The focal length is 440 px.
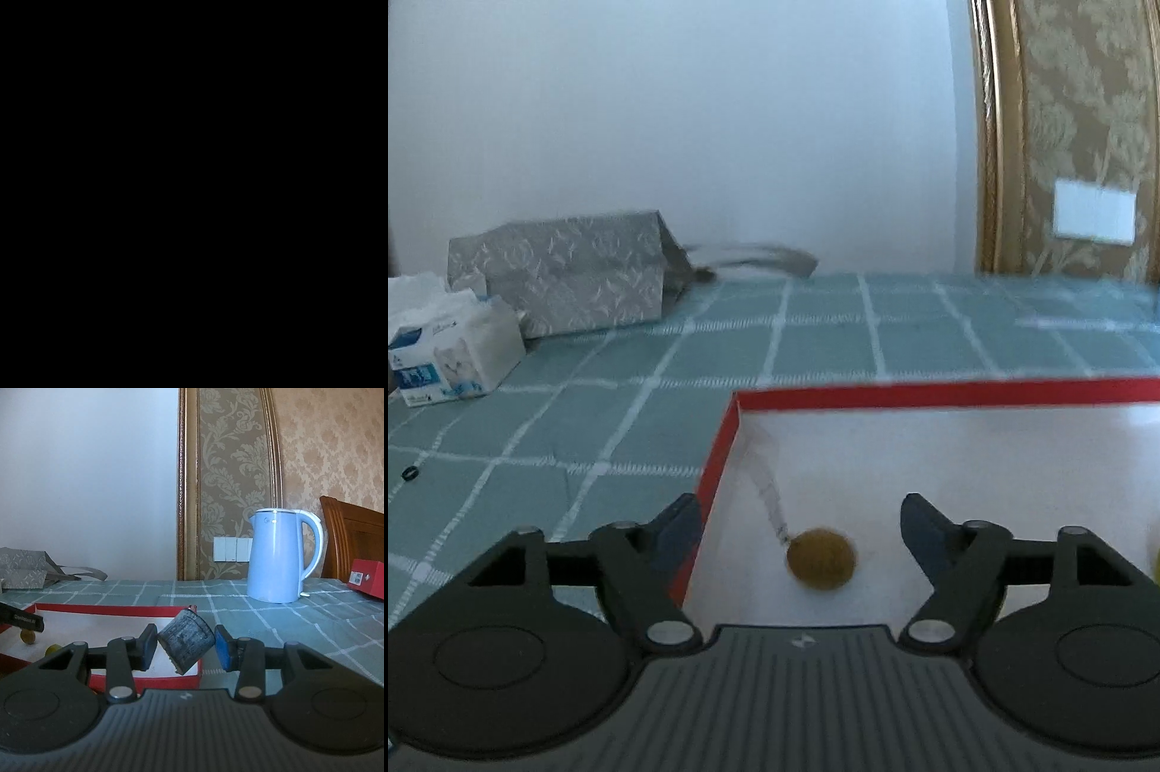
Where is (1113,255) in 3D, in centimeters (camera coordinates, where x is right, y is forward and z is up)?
(56.3, 56.2, 22.6)

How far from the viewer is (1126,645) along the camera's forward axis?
0.142 ft

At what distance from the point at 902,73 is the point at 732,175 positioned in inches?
12.71

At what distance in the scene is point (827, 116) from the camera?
0.599m

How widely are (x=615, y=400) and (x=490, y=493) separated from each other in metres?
0.122

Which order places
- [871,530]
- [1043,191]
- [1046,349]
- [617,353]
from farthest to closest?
[1043,191] → [617,353] → [1046,349] → [871,530]

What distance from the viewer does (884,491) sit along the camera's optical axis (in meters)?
0.213

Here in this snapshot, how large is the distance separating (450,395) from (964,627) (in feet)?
1.496

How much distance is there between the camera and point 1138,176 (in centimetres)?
49.1

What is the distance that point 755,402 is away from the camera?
0.252m

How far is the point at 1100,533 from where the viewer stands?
16.4cm

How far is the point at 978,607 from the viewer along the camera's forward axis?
0.203 ft

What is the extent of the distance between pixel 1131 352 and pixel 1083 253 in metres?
0.345

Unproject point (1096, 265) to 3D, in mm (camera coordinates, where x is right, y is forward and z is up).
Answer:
(529, 575, 205)

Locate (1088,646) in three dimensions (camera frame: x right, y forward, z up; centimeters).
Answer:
(4.7, 4.6, -4.0)

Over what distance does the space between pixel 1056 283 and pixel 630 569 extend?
2.034ft

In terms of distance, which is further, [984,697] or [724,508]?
[724,508]

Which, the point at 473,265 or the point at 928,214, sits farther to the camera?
the point at 928,214

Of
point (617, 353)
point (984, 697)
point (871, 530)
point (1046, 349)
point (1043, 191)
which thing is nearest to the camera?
point (984, 697)

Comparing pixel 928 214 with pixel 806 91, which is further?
pixel 928 214

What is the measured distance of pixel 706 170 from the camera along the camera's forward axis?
25.78 inches

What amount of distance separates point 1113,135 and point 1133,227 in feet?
0.536

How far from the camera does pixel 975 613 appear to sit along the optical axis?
0.061m
